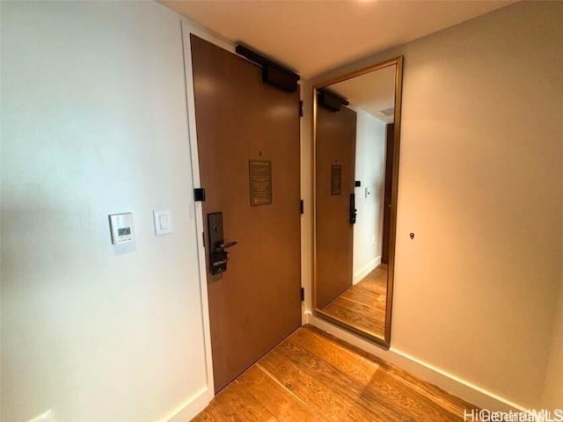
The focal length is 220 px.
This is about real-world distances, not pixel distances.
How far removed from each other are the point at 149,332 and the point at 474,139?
201 centimetres

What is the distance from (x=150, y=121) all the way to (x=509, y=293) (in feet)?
6.77

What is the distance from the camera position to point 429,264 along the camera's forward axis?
4.75ft

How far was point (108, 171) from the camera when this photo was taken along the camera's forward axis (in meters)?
0.95

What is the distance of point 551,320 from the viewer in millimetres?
1101

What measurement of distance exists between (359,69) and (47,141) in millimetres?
1825

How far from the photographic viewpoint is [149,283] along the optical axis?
43.3 inches

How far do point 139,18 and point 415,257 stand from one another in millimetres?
2021

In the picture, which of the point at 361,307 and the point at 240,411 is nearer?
the point at 240,411

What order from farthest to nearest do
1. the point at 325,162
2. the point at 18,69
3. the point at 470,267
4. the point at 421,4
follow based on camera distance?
the point at 325,162, the point at 470,267, the point at 421,4, the point at 18,69

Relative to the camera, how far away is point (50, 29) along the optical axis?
796 millimetres

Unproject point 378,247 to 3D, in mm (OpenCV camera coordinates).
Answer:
(957, 360, 2178)

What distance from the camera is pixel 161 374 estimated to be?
1167 millimetres

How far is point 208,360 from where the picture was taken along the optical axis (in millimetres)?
1370

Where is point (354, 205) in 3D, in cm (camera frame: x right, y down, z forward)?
(74, -6, 227)

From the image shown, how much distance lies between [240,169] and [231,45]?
2.46 ft

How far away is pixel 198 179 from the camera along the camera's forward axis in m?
1.25

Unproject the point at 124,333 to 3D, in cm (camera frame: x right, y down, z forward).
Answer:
(-73, 57, 103)

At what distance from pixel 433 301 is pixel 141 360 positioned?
1.73m

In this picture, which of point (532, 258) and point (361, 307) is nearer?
point (532, 258)

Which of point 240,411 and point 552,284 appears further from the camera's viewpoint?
point 240,411

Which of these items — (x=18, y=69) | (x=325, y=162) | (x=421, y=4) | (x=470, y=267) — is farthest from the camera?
(x=325, y=162)

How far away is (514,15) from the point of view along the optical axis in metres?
1.08
